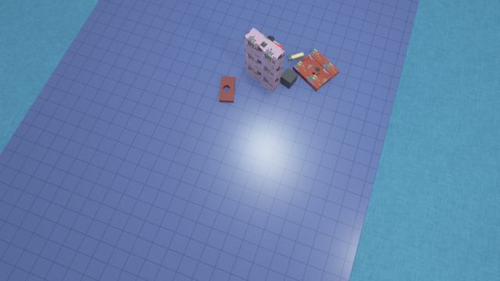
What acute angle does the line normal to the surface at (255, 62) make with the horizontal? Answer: ~0°
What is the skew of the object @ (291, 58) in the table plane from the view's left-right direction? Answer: ~19°
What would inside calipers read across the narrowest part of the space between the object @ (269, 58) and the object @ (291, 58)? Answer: ~82 millimeters
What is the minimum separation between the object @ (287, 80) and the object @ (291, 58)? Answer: ~44 millimeters
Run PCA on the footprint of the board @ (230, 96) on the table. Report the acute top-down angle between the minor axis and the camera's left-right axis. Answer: ~5°
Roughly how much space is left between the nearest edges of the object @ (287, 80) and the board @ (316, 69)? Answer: ~18 millimeters
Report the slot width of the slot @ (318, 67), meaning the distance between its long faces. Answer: ~26 millimeters
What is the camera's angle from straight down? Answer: ~19°
